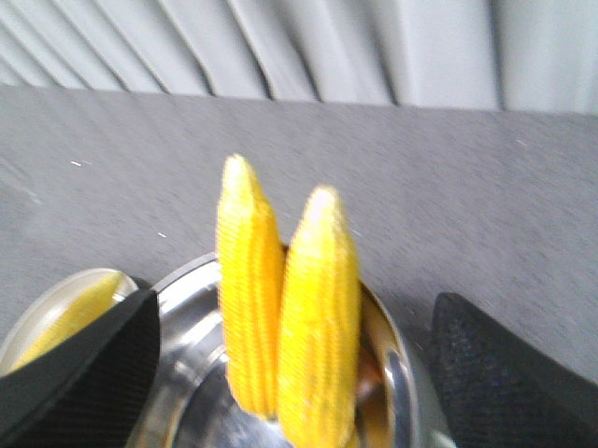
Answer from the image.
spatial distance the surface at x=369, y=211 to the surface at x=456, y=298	391 mm
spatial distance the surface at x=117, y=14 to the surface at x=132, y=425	758 mm
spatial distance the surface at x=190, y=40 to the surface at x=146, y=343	676 mm
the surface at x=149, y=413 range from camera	354 mm
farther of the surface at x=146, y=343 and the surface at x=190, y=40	the surface at x=190, y=40
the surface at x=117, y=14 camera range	725 mm
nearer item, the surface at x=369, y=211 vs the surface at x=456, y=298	the surface at x=456, y=298
